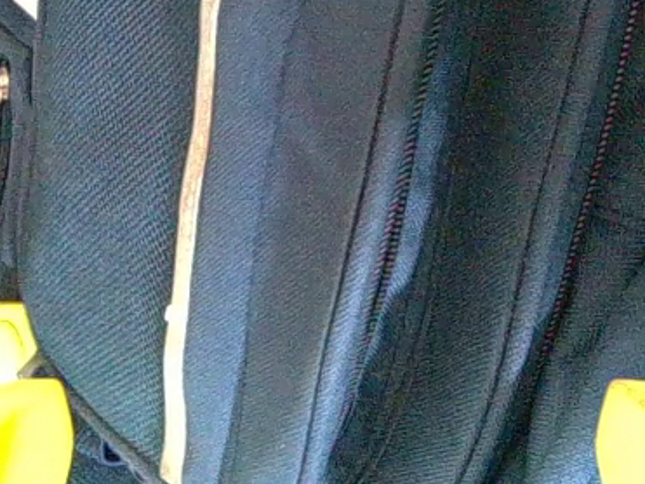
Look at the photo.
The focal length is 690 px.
tool-frame move to the bag at (496,124) (millimeters; use signs: + is right and down and forward): 29, -25, 45
